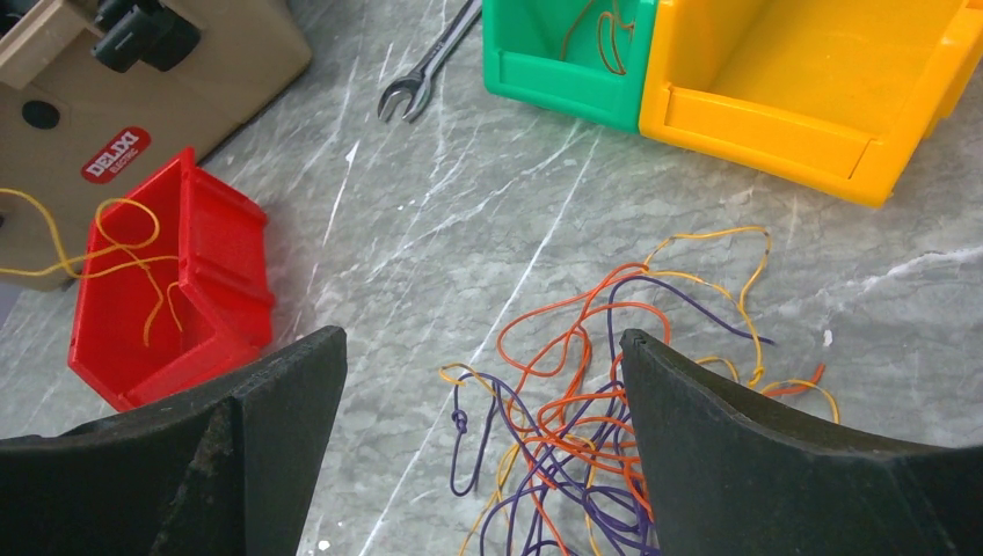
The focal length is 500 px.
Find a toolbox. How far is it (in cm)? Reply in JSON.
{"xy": [158, 80], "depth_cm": 45.1}
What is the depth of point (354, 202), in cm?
40.4
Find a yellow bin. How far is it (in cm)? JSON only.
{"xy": [803, 87], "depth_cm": 27.2}
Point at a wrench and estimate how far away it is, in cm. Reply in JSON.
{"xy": [410, 87], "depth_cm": 42.2}
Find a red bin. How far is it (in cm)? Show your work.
Pixel: (213, 222)
Edge pixels: (96, 391), (254, 202)
Size in the image = sqrt((254 - 96)^2 + (391 - 202)^2) = 246 px
Actual size: about 17.9 cm
Depth = focal length * actual size / size in the image = 500 * 17.9 / 246 = 36.4 cm
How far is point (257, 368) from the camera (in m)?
0.107
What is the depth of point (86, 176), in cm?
48.5
